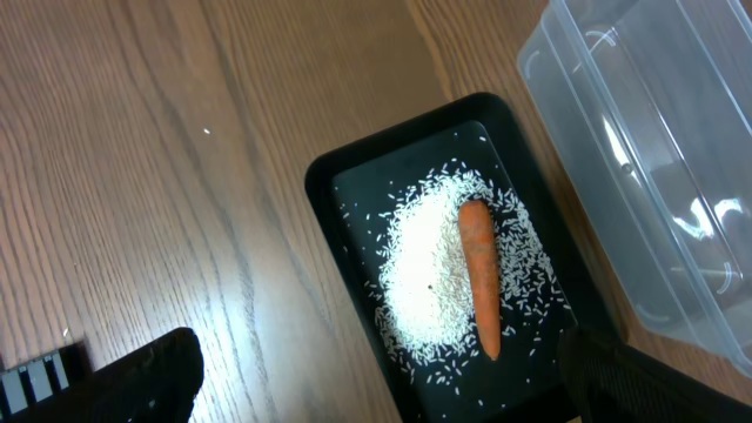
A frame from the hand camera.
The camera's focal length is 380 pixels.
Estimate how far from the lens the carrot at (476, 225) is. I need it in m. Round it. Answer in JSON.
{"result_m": 0.33}
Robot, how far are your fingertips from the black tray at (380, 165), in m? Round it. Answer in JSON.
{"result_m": 0.27}
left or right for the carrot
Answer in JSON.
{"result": "right"}
